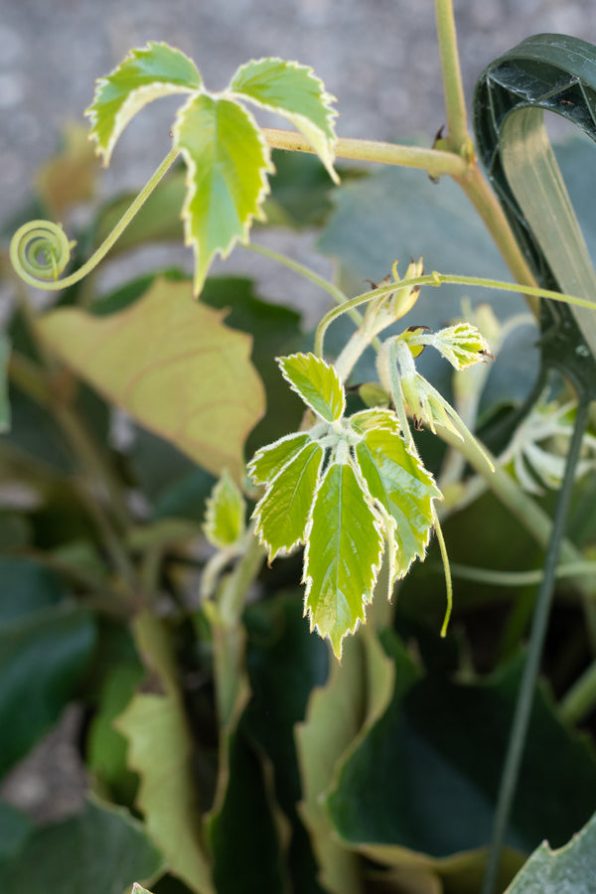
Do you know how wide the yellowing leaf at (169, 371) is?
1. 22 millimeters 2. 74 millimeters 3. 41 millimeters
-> 3
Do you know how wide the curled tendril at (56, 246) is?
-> 14 millimeters.
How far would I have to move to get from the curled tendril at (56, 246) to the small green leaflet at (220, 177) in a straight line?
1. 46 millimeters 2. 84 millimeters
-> 1
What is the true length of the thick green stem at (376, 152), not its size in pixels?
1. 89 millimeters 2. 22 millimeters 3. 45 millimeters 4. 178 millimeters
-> 3
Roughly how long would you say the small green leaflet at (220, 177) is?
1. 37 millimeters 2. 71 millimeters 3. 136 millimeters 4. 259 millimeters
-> 1
